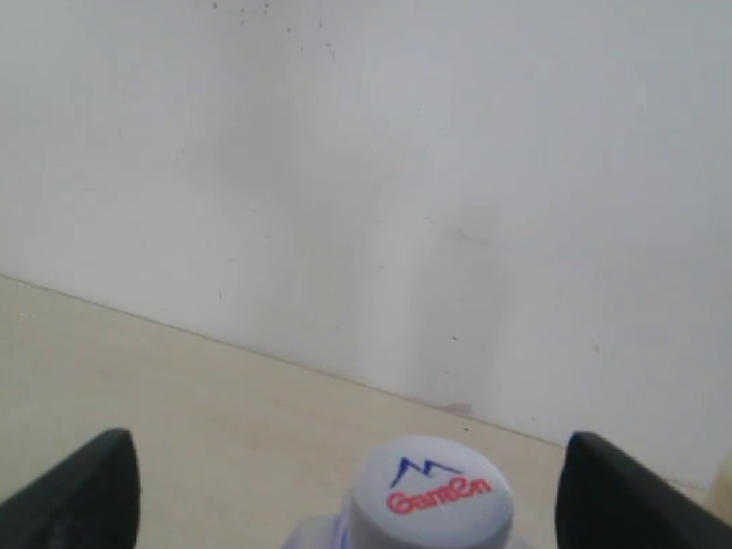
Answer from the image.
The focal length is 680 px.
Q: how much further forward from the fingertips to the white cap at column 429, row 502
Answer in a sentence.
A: The gripper's remaining advance to be level with the white cap at column 429, row 502 is 8 mm.
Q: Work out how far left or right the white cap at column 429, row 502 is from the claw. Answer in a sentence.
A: The lateral offset of the white cap at column 429, row 502 from the gripper fingertips is 14 mm to the right.
